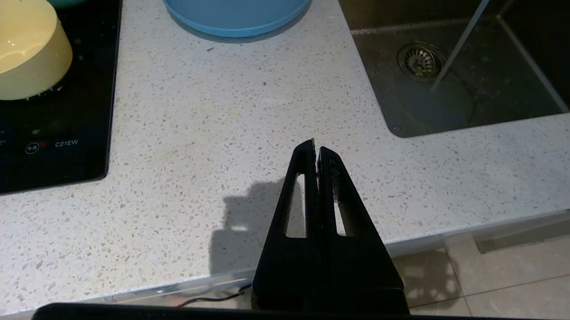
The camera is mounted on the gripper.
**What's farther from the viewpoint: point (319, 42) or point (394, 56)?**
point (394, 56)

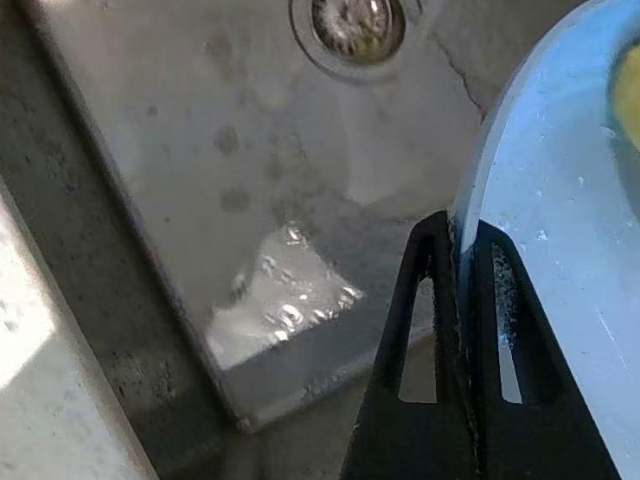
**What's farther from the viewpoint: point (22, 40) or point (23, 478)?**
point (22, 40)

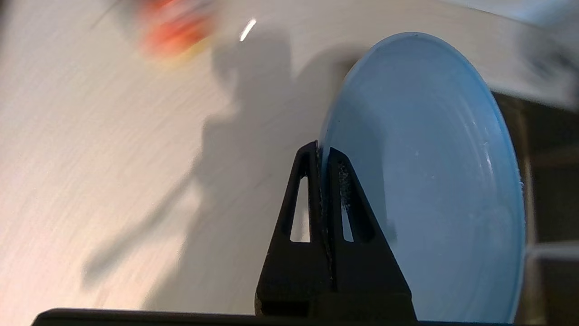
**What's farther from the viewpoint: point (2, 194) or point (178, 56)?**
point (178, 56)

